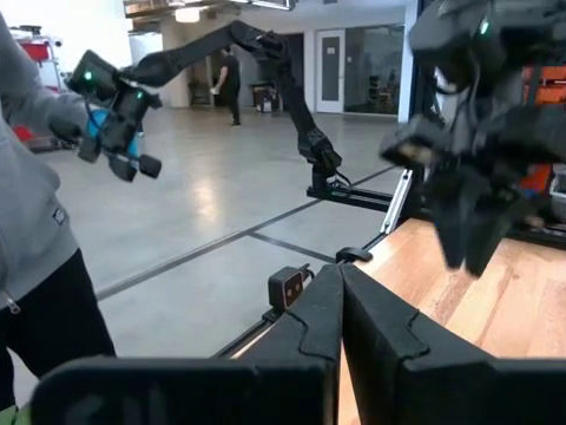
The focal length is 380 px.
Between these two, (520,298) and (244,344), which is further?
(520,298)

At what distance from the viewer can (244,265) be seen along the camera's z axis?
240.1cm

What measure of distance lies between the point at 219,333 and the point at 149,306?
1.548 ft

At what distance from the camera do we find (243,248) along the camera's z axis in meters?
2.640

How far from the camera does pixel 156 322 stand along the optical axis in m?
1.884

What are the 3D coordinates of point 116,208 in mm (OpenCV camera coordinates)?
(-1499, -38, 3486)

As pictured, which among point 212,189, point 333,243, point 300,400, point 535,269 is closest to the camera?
point 300,400

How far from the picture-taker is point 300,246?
2.625 m

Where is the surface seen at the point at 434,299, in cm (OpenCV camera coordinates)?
(21.9, 12.5, 53.8)

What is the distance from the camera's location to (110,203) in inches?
143.05

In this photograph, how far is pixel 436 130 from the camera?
285 mm

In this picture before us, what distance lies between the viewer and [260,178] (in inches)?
167.30

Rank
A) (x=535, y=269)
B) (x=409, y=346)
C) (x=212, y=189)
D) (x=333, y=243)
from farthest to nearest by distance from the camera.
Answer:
1. (x=212, y=189)
2. (x=333, y=243)
3. (x=535, y=269)
4. (x=409, y=346)

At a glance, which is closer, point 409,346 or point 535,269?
point 409,346

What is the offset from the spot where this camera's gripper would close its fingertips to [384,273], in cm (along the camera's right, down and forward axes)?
(15.1, 8.0, 50.3)

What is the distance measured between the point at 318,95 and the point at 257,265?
374.0cm

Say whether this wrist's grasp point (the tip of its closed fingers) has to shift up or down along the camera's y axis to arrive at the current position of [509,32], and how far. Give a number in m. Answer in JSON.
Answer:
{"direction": "up", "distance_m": 0.173}

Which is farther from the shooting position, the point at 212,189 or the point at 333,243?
the point at 212,189

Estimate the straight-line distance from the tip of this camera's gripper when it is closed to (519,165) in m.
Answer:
0.273

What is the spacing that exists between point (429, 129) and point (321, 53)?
545.7 centimetres

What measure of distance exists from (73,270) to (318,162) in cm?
58.1

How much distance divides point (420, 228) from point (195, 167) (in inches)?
169.94

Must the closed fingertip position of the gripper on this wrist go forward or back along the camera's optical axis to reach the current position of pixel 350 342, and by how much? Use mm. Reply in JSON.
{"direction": "back", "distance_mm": 22}

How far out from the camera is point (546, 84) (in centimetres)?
219.3

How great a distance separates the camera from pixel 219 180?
4244 millimetres

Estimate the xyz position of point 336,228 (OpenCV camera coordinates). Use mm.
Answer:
(413, 121, 2894)

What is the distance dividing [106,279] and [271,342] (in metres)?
2.518
